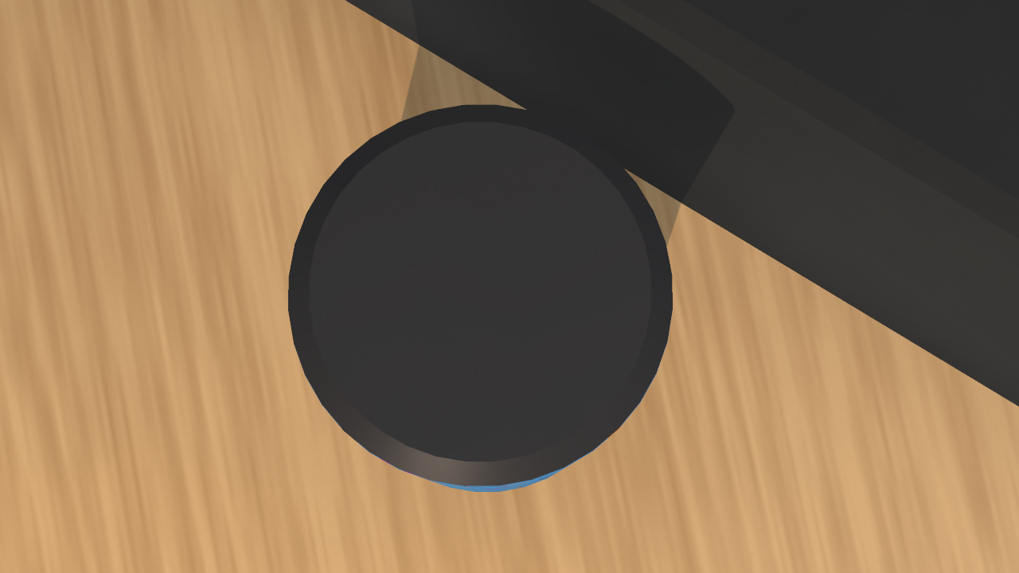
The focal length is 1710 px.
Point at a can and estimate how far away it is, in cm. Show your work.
Location: (480, 296)
Endpoints: (299, 231), (660, 360)
Size in pixels = √((660 - 299)² + (360 - 231)²) = 383 px
Actual size ≈ 6.5 cm
Distance from the camera = focal length · actual size / size in pixels = 1710 · 6.5 / 383 = 29.0 cm
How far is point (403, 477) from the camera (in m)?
0.41
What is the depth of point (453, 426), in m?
0.28
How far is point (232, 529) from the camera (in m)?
0.40
